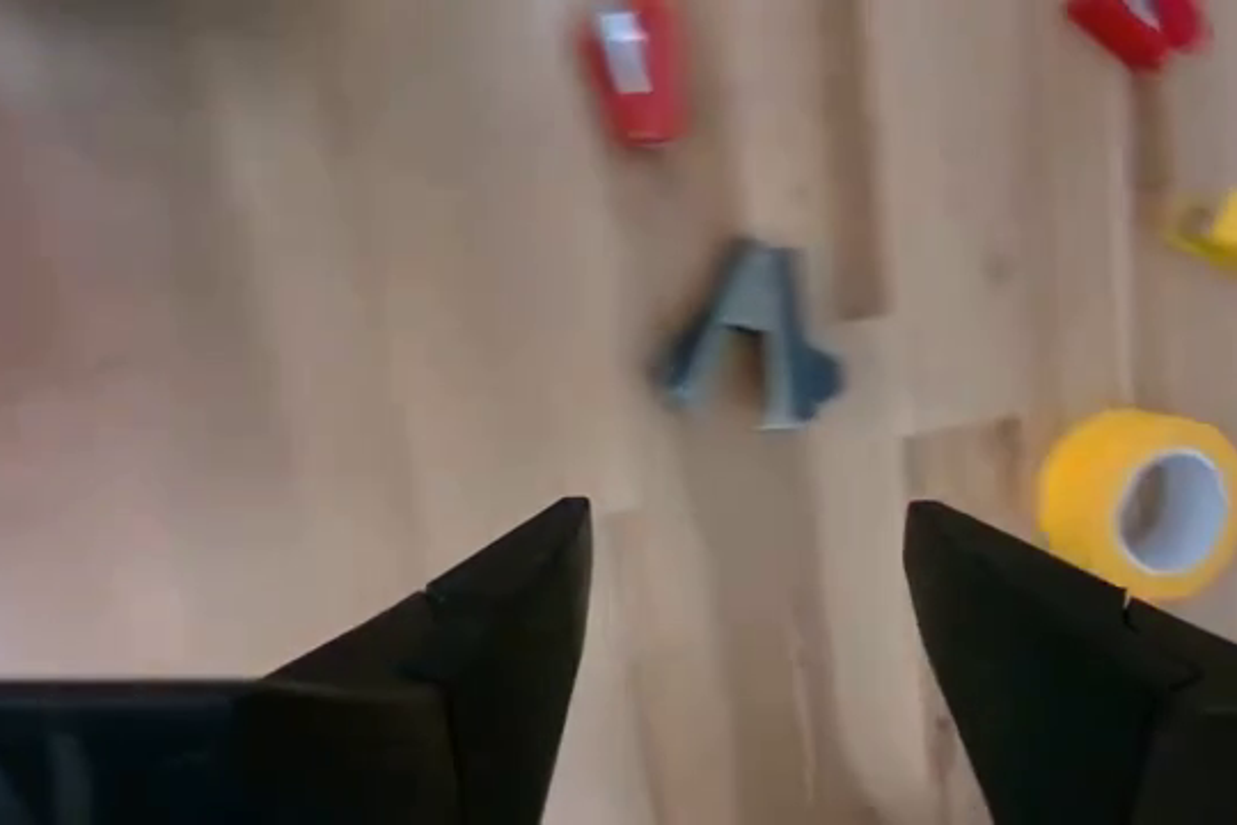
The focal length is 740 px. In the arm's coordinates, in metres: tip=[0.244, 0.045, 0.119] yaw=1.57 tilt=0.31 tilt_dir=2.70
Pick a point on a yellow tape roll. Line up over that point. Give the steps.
Yellow tape roll: pixel (1141, 503)
Where the gripper would land: (669, 455)
Gap right in the image ≈ 0.159 m
Gap up in the image ≈ -0.019 m
Image right, in the arm's axes = (cos(yaw), sin(yaw)) = (cos(1.57), sin(1.57)) = (0.001, 1.000)
Image up, in the arm's axes = (-sin(yaw), cos(yaw)) = (-1.000, 0.001)
Move = gap right × image right + gap up × image up = 0.159 × (0.001, 1.000) + (-0.019) × (-1.000, 0.001) = (0.019, 0.159) m
Target = tip + move = (0.244, 0.045) + (0.019, 0.159) = (0.263, 0.204) m
Distance to move = √(0.019² + 0.159²) = 0.160 m
Already lined up (within 0.02 m)? 0.160 ≥ 0.02, so no
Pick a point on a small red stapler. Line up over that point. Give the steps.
Small red stapler: pixel (640, 72)
Where the gripper would land: (669, 455)
Gap right in the image ≈ -0.010 m
Gap up in the image ≈ 0.107 m
Image right, in the arm's axes = (cos(yaw), sin(yaw)) = (cos(1.57), sin(1.57)) = (0.001, 1.000)
Image up, in the arm's axes = (-sin(yaw), cos(yaw)) = (-1.000, 0.001)
Move = gap right × image right + gap up × image up = -0.010 × (0.001, 1.000) + 0.107 × (-1.000, 0.001) = (-0.107, -0.010) m
Target = tip + move = (0.244, 0.045) + (-0.107, -0.010) = (0.137, 0.035) m
Distance to move = √((-0.107)² + (-0.010)²) = 0.107 m
Already lined up (within 0.02 m)? 0.107 ≥ 0.02, so no
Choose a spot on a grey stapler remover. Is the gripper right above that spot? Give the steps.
Grey stapler remover: pixel (754, 292)
Where the gripper would land: (669, 455)
Gap right in the image ≈ 0.023 m
Gap up in the image ≈ 0.049 m
Image right, in the arm's axes = (cos(yaw), sin(yaw)) = (cos(1.57), sin(1.57)) = (0.001, 1.000)
Image up, in the arm's axes = (-sin(yaw), cos(yaw)) = (-1.000, 0.001)
Move = gap right × image right + gap up × image up = 0.023 × (0.001, 1.000) + 0.049 × (-1.000, 0.001) = (-0.049, 0.023) m
Target = tip + move = (0.244, 0.045) + (-0.049, 0.023) = (0.195, 0.068) m
Distance to move = √((-0.049)² + 0.023²) = 0.054 m
Lined up (within 0.02 m)? 0.054 ≥ 0.02, so no
